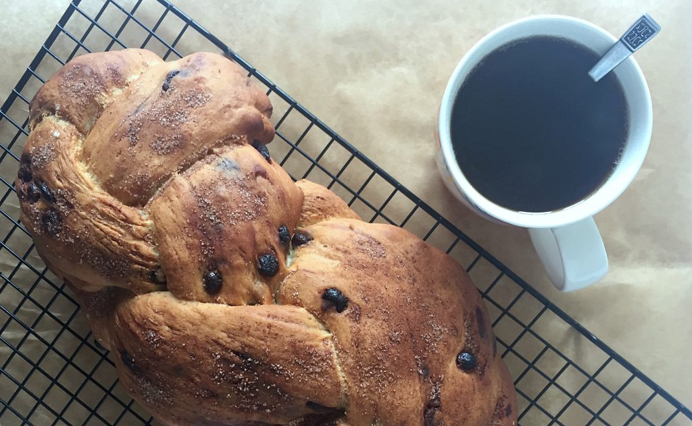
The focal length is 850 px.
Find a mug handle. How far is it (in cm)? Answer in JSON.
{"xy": [572, 254], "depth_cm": 36.9}
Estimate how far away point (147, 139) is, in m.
0.343
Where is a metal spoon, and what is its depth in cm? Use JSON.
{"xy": [626, 46], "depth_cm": 32.4}
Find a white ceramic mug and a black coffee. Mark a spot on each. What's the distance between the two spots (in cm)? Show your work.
White ceramic mug: at (570, 223), depth: about 34.5 cm
Black coffee: at (538, 125), depth: about 35.0 cm
Gap in the image plane: about 4.2 cm
Depth gap = 35.0 - 34.5 = 0.5 cm
Total distance = sqrt(gap in the image plane^2 + depth gap^2) = sqrt(4.2^2 + 0.5^2) = 4.2 cm
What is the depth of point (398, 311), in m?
0.358
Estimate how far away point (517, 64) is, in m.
0.345
